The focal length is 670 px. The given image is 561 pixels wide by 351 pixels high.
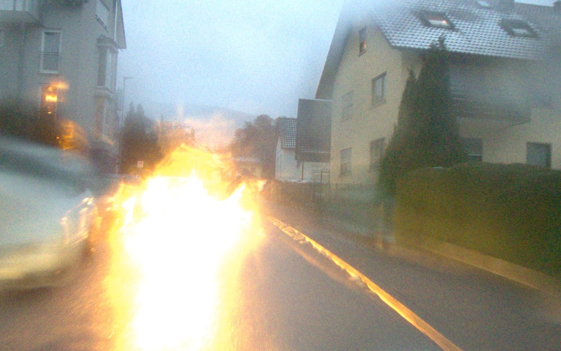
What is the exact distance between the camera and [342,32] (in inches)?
1377

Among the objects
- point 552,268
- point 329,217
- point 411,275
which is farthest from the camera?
point 329,217

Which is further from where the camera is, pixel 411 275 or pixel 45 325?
pixel 411 275

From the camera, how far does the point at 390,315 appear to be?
7737 mm

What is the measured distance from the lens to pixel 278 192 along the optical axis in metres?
49.1

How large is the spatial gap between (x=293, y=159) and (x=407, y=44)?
4216 cm

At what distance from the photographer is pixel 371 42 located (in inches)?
1258

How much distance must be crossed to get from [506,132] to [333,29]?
35.2ft

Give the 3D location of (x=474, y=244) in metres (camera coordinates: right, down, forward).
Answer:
(3.51, 1.20, 12.13)

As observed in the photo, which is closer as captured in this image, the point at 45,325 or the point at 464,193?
the point at 45,325

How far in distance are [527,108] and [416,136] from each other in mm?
7680

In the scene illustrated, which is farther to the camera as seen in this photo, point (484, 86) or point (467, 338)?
point (484, 86)

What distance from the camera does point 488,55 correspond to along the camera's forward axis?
28.2 meters

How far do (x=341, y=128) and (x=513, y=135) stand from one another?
10.2 m

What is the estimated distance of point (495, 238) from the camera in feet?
36.0

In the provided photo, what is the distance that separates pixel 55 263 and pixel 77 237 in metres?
1.52

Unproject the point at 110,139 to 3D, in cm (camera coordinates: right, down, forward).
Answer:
(-1012, -205, 3972)

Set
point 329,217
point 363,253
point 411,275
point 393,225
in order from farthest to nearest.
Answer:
1. point 329,217
2. point 393,225
3. point 363,253
4. point 411,275

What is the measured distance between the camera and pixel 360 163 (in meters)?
32.8

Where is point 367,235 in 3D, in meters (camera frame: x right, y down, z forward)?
(2.34, 1.52, 17.94)

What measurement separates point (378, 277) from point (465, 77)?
20.3m

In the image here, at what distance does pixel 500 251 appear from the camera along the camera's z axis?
36.0 feet

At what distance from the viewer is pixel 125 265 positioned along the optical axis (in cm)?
1134
